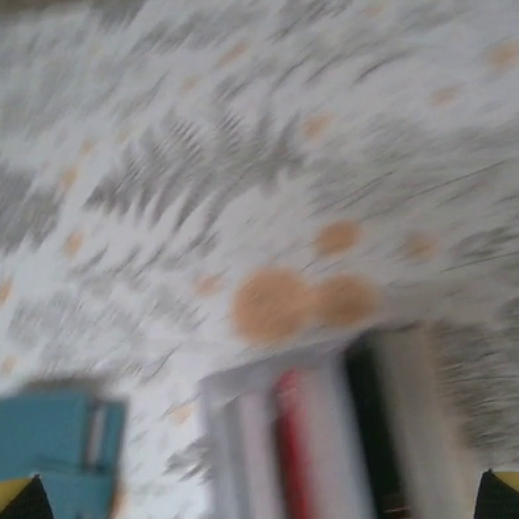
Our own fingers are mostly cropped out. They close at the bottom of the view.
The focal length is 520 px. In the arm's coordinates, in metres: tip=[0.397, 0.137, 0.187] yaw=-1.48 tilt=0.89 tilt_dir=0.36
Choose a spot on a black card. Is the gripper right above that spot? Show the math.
Black card: at (372, 441)
Going straight down, the gripper lands at: (352, 509)
Error right in the picture ≈ 0.009 m
Error up in the picture ≈ 0.022 m
Picture right, in the arm's axes = (cos(yaw), sin(yaw)) = (cos(-1.48), sin(-1.48)) = (0.091, -0.996)
Picture up, in the arm's axes = (-sin(yaw), cos(yaw)) = (0.996, 0.091)
Move = error right × picture right + error up × picture up = 0.009 × (0.091, -0.996) + 0.022 × (0.996, 0.091) = (0.023, -0.007) m
Goal = tip + move = (0.397, 0.137) + (0.023, -0.007) = (0.420, 0.130) m
Distance to move = √(0.023² + (-0.007)²) = 0.024 m
Lined up (within 0.02 m)? 0.024 ≥ 0.02, so no
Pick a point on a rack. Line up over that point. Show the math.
Rack: at (229, 515)
Going straight down, the gripper lands at: (352, 509)
Error right in the picture ≈ -0.065 m
Error up in the picture ≈ 0.000 m
Picture right, in the arm's axes = (cos(yaw), sin(yaw)) = (cos(-1.48), sin(-1.48)) = (0.091, -0.996)
Picture up, in the arm's axes = (-sin(yaw), cos(yaw)) = (0.996, 0.091)
Move = error right × picture right + error up × picture up = -0.065 × (0.091, -0.996) + 0.000 × (0.996, 0.091) = (-0.006, 0.065) m
Goal = tip + move = (0.397, 0.137) + (-0.006, 0.065) = (0.391, 0.202) m
Distance to move = √((-0.006)² + 0.065²) = 0.065 m
Lined up already (within 0.02 m)? 0.065 ≥ 0.02, so no
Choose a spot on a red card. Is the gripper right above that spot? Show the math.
Red card: at (294, 481)
Going straight down, the gripper lands at: (352, 509)
Error right in the picture ≈ -0.024 m
Error up in the picture ≈ 0.011 m
Picture right, in the arm's axes = (cos(yaw), sin(yaw)) = (cos(-1.48), sin(-1.48)) = (0.091, -0.996)
Picture up, in the arm's axes = (-sin(yaw), cos(yaw)) = (0.996, 0.091)
Move = error right × picture right + error up × picture up = -0.024 × (0.091, -0.996) + 0.011 × (0.996, 0.091) = (0.009, 0.025) m
Goal = tip + move = (0.397, 0.137) + (0.009, 0.025) = (0.406, 0.162) m
Distance to move = √(0.009² + 0.025²) = 0.027 m
Lined up (within 0.02 m)? 0.027 ≥ 0.02, so no
